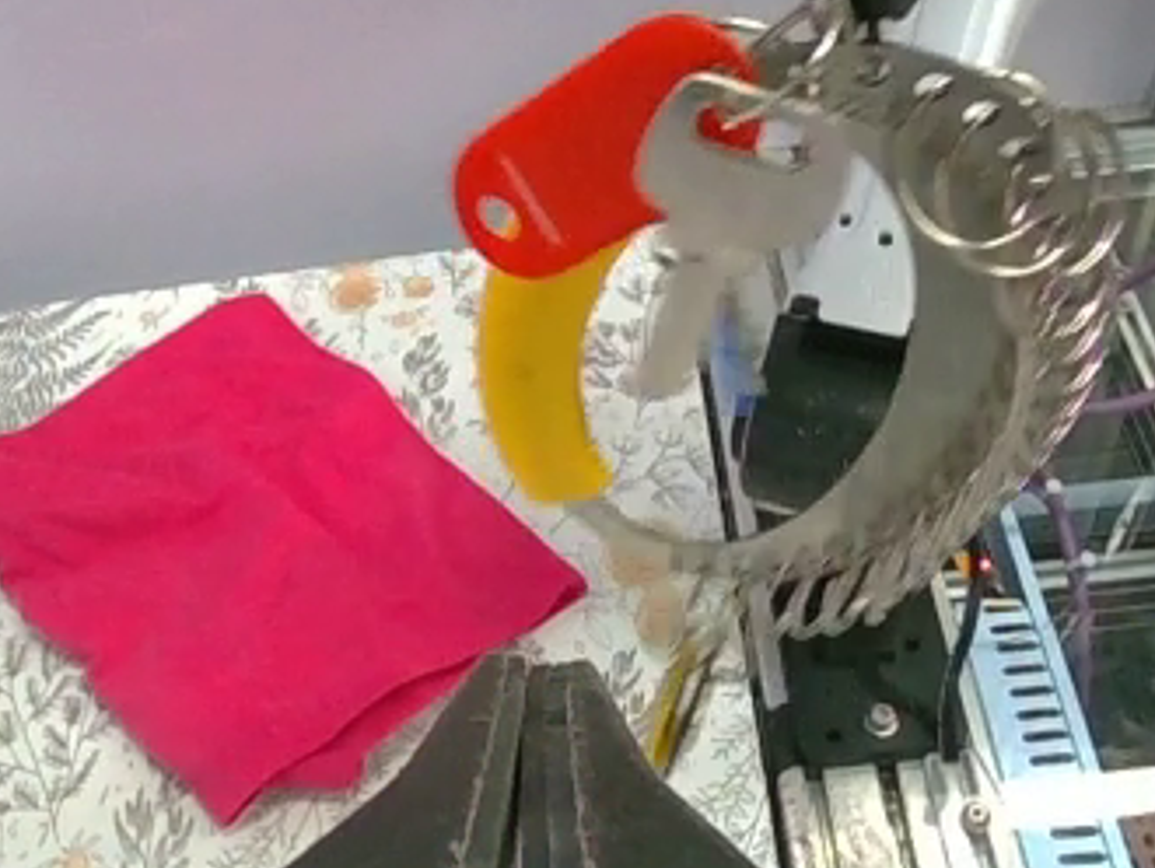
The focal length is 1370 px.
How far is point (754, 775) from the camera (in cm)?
57.1
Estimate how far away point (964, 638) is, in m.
0.55
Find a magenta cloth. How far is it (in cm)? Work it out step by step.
Pixel: (267, 572)
Edges: (85, 667), (385, 393)
Span in the image = sqrt((385 - 85)**2 + (667 - 393)**2) = 406 px
Actual span ~ 20.3 cm
Depth = focal length * actual span / span in the image = 1370 * 20.3 / 406 = 68.5 cm
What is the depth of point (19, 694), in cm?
63.9
